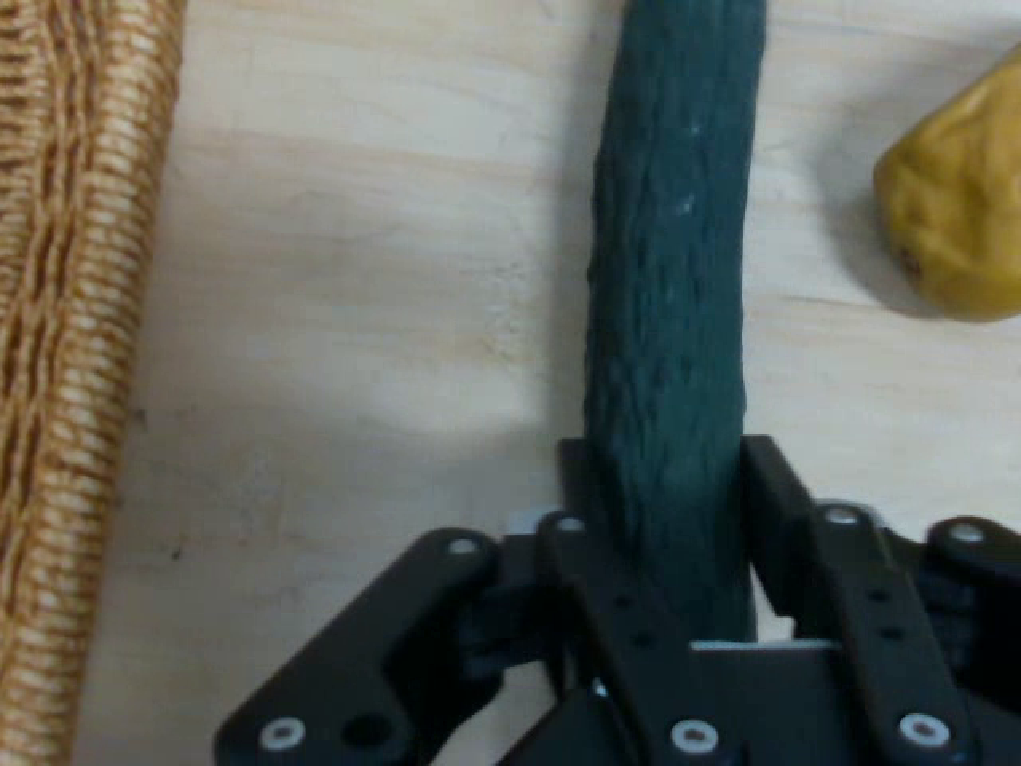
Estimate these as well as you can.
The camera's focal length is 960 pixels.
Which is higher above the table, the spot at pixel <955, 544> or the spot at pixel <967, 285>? spot at pixel <955, 544>
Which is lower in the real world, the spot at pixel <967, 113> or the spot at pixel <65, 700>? spot at pixel <967, 113>
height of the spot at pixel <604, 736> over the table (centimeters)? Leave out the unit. 11.8
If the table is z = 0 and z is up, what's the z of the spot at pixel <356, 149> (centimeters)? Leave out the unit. 0.0
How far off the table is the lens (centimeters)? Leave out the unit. 22.3
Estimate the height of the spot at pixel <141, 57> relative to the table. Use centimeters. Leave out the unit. 7.7
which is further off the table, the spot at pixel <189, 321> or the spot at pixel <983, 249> spot at pixel <983, 249>
